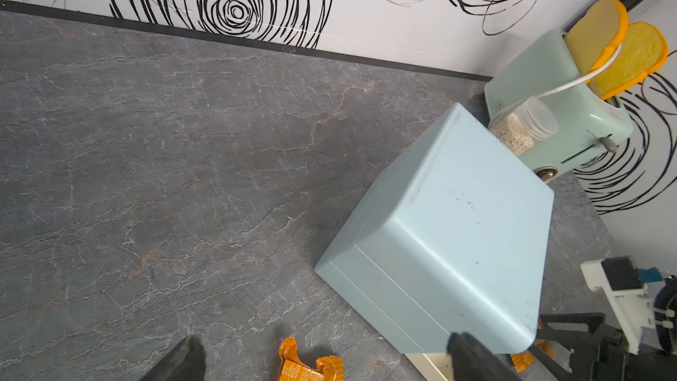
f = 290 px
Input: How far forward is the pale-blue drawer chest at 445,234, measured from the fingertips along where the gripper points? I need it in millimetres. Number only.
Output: 113
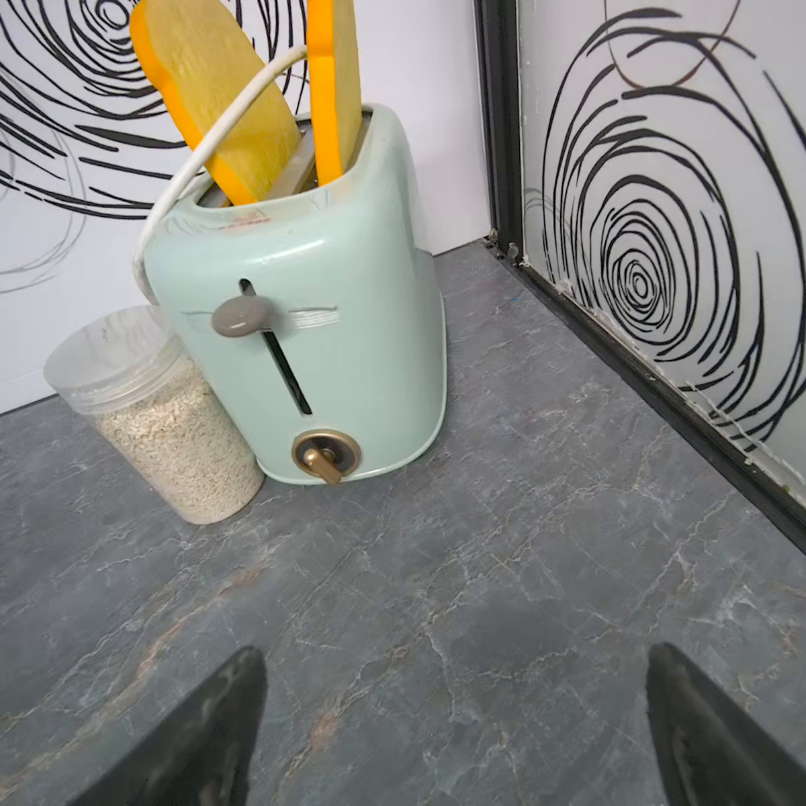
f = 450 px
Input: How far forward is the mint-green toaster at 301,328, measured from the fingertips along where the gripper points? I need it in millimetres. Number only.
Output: 140
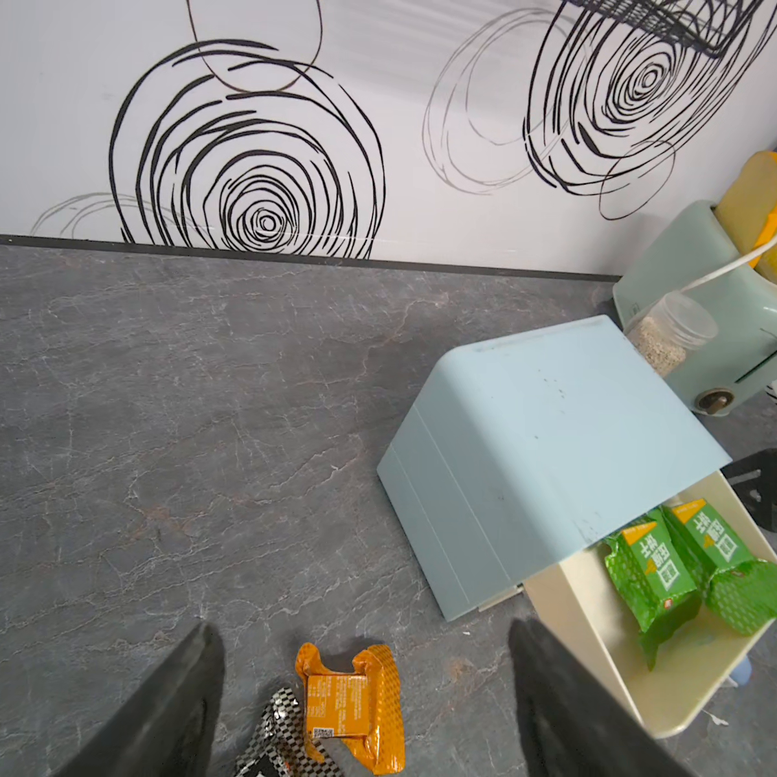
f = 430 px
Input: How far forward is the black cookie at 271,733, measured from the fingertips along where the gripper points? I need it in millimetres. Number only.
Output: 89
